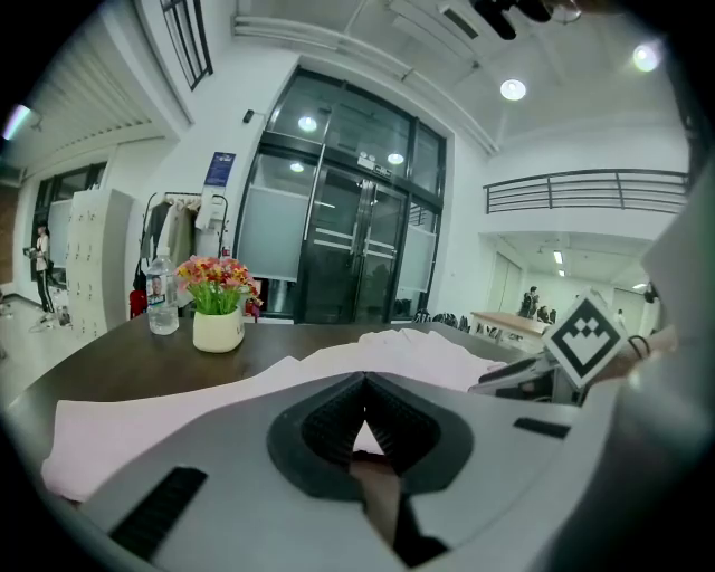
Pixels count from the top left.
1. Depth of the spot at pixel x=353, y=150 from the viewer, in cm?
About 233.2 centimeters.
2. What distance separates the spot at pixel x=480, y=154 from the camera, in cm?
I'd estimate 313.3 centimeters.
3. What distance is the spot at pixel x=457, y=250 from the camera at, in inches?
I'd say 124.8 inches.
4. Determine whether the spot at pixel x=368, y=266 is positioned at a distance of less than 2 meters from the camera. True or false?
false
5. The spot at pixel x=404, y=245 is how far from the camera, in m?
It's 2.932 meters away.
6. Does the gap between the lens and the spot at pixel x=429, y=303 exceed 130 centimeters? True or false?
true
